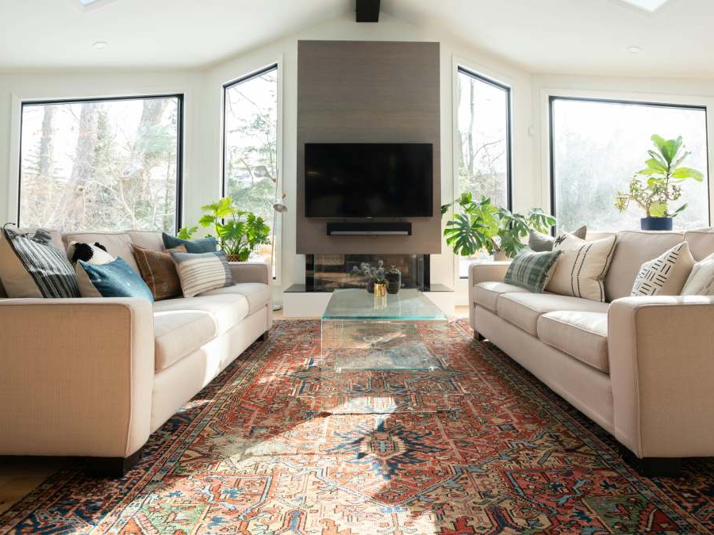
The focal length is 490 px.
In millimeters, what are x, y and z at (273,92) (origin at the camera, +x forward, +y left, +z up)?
(5754, 965, 2029)

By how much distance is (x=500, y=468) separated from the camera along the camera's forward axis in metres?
1.60

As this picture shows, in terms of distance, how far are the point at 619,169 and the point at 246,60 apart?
4.62m

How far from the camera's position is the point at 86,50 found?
17.5 feet

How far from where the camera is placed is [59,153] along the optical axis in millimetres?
6057

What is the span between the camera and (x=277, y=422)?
6.76 feet

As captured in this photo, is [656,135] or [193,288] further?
[656,135]

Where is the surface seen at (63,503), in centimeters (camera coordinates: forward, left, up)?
(140, 82, -66)

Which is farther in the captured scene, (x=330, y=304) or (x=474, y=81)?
(x=474, y=81)

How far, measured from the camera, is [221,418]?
2.12 metres

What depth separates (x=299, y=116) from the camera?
17.7 ft

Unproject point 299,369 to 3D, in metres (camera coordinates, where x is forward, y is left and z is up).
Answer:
(2.93, 0.34, -0.60)

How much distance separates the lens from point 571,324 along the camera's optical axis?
6.52ft

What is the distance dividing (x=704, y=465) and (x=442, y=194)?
14.0ft

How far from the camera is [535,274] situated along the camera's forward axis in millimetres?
3163

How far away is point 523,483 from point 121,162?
594cm

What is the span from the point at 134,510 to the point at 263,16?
4912 mm

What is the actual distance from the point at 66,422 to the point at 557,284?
273 cm

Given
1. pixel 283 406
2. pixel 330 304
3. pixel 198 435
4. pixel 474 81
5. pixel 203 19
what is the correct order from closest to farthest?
1. pixel 198 435
2. pixel 283 406
3. pixel 330 304
4. pixel 203 19
5. pixel 474 81

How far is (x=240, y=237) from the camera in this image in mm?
5293

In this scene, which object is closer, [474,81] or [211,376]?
[211,376]

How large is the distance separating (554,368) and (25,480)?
6.52ft

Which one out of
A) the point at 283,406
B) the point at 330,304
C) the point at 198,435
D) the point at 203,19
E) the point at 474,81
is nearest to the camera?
the point at 198,435
